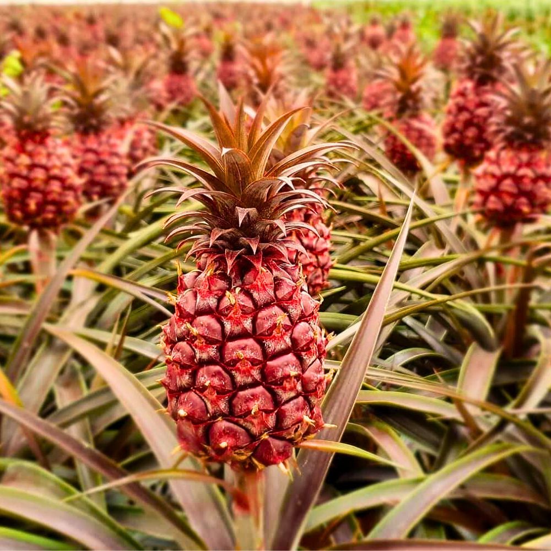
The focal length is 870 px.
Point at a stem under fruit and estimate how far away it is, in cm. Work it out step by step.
Position in the image: (42, 256)
Opposite edges: (39, 293), (42, 230)
Apparent span = √((42 − 39)² + (293 − 230)²) = 63 px
Actual span ≈ 9.0 cm
Depth = focal length × actual span / apparent span = 870 × 9.0 / 63 = 124.3 cm
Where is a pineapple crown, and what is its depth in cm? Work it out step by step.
Position in the image: (243, 183)
Opposite edges: (230, 262), (265, 97)
Apparent span = √((265 − 230)² + (262 − 97)²) = 169 px
Actual span ≈ 11.4 cm
Depth = focal length × actual span / apparent span = 870 × 11.4 / 169 = 58.7 cm
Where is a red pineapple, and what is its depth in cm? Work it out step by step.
Position in the image: (244, 307)
Opposite edges: (242, 103), (244, 469)
Apparent span = √((244 − 242)² + (469 − 103)²) = 366 px
Actual span ≈ 24.8 cm
Depth = focal length × actual span / apparent span = 870 × 24.8 / 366 = 59.0 cm
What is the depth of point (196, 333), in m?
0.581
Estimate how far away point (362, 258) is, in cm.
72.2
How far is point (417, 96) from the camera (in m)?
1.292
